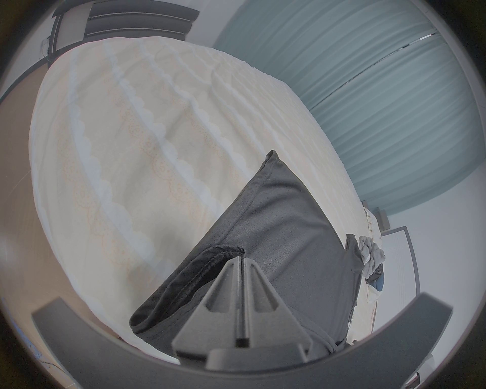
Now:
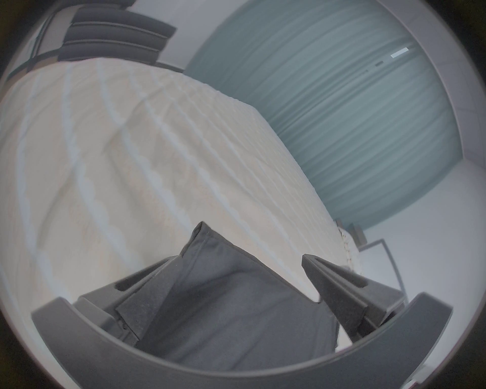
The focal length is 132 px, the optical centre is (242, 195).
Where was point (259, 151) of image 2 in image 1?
[297, 120]
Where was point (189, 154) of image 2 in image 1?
[255, 111]
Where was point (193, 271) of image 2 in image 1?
[271, 175]
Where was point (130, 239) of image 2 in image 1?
[234, 148]
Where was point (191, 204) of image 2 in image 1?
[263, 140]
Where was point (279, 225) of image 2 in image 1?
[316, 175]
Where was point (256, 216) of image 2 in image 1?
[301, 161]
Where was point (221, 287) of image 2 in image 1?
[287, 192]
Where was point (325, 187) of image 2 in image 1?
[354, 165]
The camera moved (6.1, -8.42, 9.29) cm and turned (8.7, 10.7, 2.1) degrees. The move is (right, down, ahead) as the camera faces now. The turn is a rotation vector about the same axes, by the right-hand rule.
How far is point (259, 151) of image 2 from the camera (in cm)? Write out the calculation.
Same point in image 1: (297, 120)
Lens distortion: too large to triangulate
Depth by eye ≈ 48.1 cm
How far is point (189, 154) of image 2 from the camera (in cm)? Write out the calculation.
Same point in image 1: (255, 111)
Lens distortion: too large to triangulate
Depth by eye ≈ 21.6 cm
